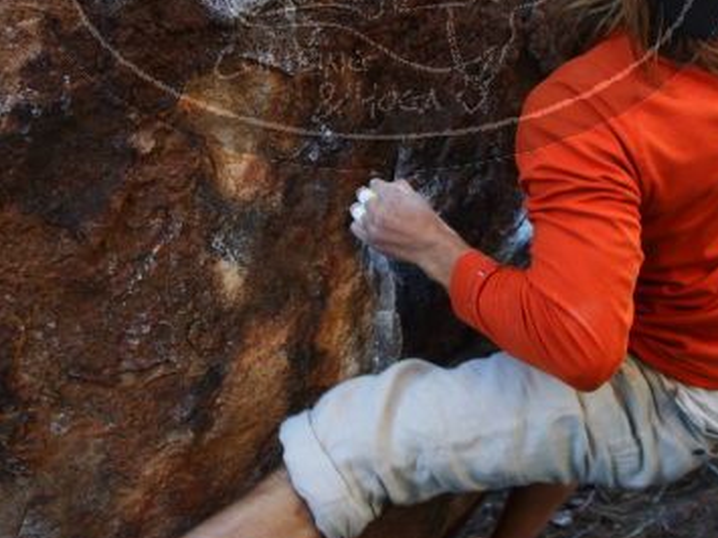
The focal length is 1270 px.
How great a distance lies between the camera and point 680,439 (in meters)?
2.24

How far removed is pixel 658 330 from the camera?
7.14 ft

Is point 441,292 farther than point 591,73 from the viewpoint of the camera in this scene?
Yes

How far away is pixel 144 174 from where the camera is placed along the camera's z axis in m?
1.92

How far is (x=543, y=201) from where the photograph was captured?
6.06 ft

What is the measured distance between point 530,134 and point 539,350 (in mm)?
324

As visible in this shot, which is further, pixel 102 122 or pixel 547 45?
pixel 547 45

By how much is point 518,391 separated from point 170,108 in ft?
2.45

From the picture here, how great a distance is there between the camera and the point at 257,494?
212 cm

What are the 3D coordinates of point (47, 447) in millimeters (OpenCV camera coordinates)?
(-476, 272, 1987)

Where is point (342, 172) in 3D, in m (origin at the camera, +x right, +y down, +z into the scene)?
(-0.03, -0.16, 2.12)

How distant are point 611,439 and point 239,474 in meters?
0.64

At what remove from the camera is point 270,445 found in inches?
86.3

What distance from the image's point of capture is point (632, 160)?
1.85 m

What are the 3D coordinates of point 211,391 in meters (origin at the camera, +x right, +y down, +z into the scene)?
(-0.24, 0.20, 2.08)

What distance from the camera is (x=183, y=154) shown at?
1948 mm

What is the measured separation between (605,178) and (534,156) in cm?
11

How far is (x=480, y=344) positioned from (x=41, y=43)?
1.14 metres

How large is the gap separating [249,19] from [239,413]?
649mm

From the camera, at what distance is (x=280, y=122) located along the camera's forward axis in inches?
79.8
